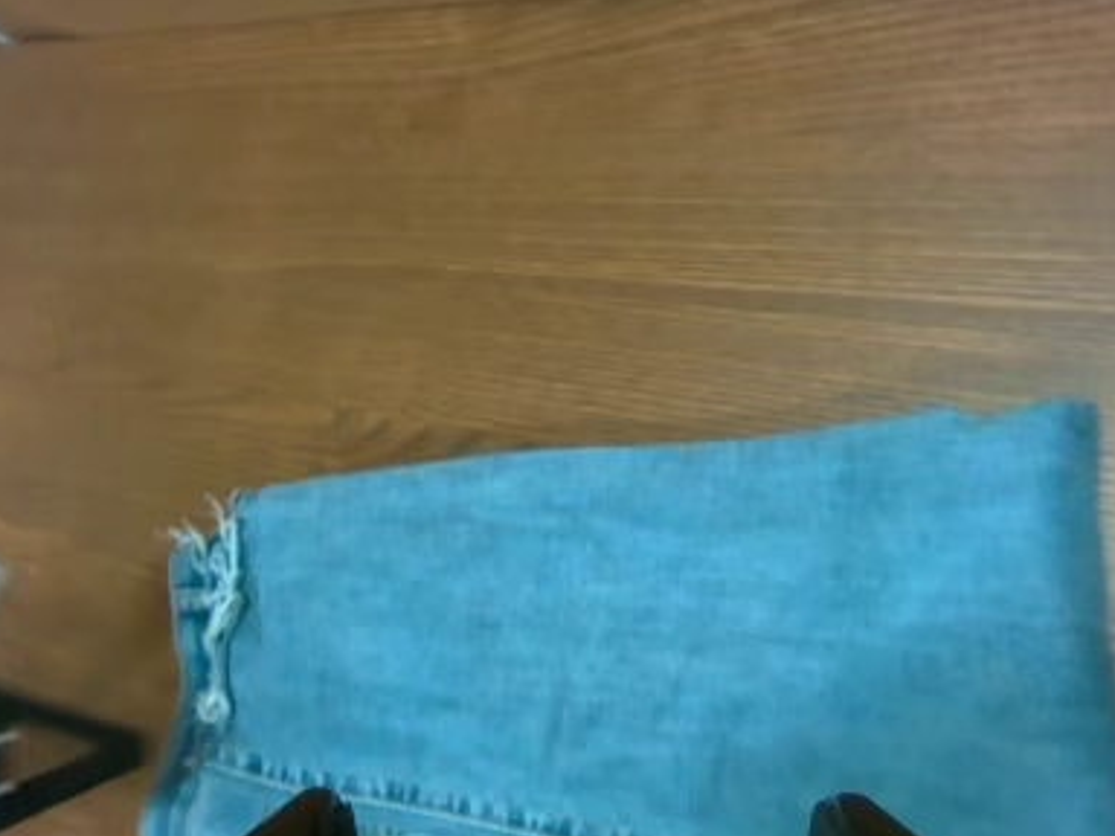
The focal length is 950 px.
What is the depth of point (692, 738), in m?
0.418
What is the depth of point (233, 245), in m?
0.621
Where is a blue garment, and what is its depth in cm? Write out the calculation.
Location: (590, 648)
Endpoints: (158, 786), (1112, 691)
Span in the image = √((1112 − 158)² + (786 − 691)²) = 959 px
True span ≈ 46.2 cm
Depth = focal length × true span / span in the image = 950 × 46.2 / 959 = 45.8 cm
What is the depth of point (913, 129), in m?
0.435
